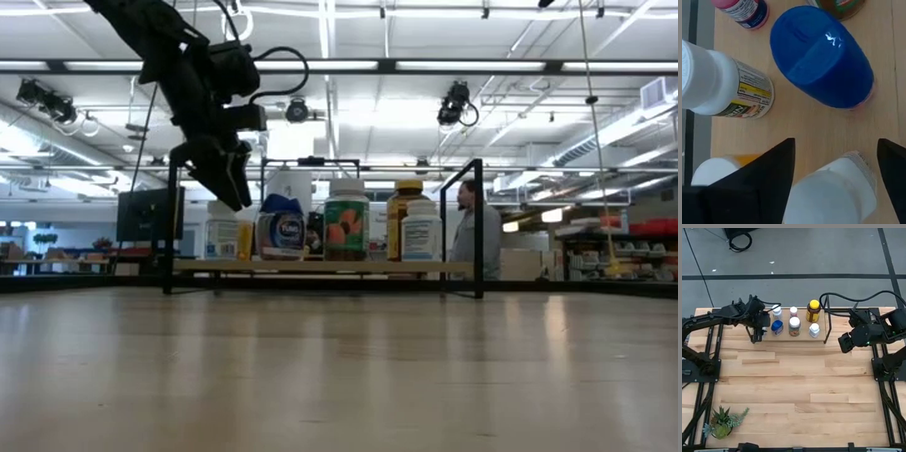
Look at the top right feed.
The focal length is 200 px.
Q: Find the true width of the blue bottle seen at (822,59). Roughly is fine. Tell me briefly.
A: I'd put it at 38 mm.
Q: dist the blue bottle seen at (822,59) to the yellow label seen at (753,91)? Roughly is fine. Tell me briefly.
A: Looks like 97 mm.
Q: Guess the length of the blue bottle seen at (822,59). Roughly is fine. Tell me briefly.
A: Approximately 65 mm.
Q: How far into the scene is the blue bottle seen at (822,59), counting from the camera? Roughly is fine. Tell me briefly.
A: Looks like 96 mm.
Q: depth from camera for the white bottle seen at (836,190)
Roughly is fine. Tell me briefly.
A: Depth: 100 mm.
